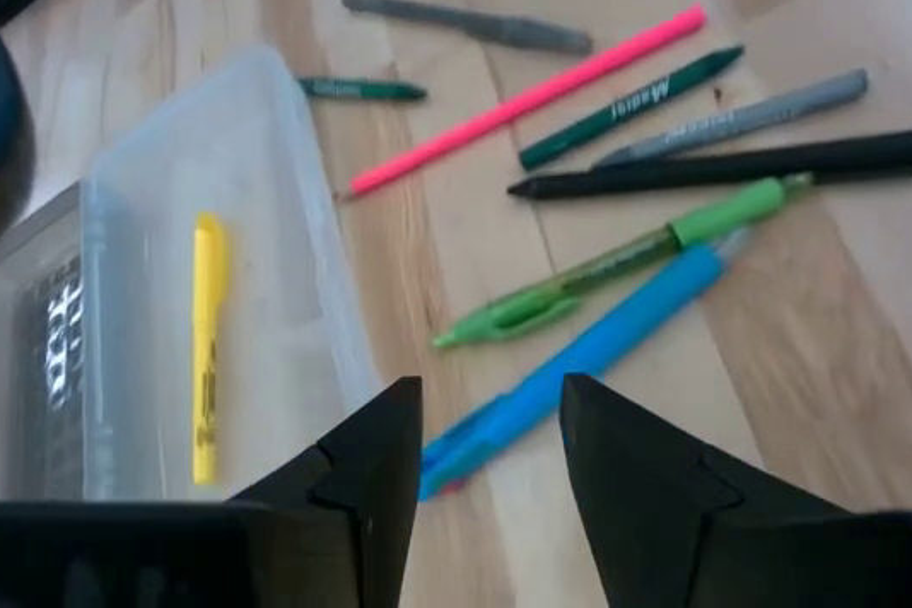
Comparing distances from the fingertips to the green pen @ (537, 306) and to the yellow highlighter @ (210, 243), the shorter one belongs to the green pen.
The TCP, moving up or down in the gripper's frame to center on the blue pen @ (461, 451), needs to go 5.9 centimetres down.
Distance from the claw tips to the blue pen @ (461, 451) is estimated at 9.1 centimetres.
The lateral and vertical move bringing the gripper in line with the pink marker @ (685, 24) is 8.2 centimetres right and 8.5 centimetres up.
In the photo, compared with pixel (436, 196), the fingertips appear lower.
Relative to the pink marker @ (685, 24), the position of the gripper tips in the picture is lower.
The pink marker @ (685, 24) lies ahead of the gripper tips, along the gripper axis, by 13.9 centimetres.
